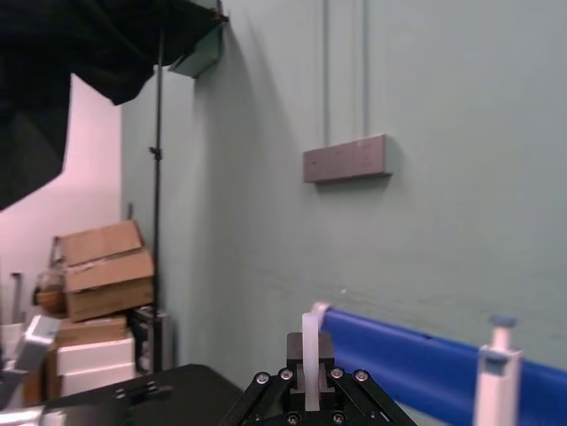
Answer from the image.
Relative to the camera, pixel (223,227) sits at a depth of five feet.
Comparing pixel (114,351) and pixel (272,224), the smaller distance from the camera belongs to pixel (272,224).
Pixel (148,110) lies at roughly seven feet from the camera.
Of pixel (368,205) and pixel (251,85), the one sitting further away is pixel (251,85).
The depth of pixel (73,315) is five feet.
